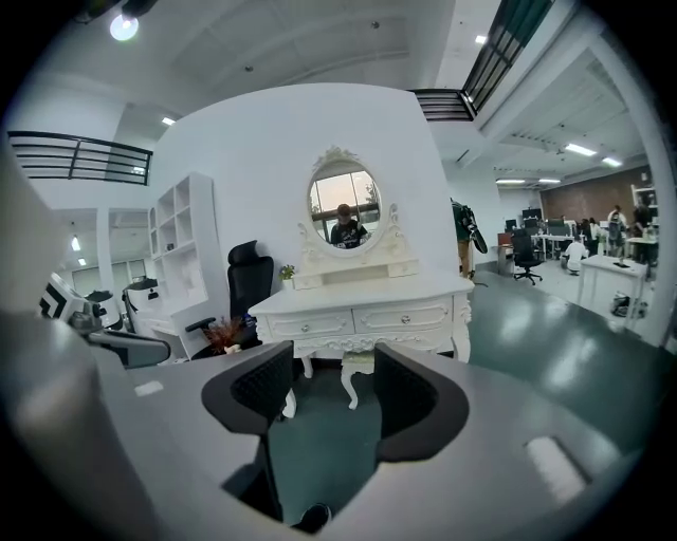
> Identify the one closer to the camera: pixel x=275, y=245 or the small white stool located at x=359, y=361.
The small white stool located at x=359, y=361
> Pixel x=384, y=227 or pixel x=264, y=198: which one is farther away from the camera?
Pixel x=264, y=198
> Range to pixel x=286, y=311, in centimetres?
63.0cm
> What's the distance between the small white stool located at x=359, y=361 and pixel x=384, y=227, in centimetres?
74.1cm
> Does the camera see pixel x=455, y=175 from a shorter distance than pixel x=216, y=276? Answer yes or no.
No
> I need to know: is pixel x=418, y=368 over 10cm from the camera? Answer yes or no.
No
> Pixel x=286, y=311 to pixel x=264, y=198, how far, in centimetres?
88.3cm
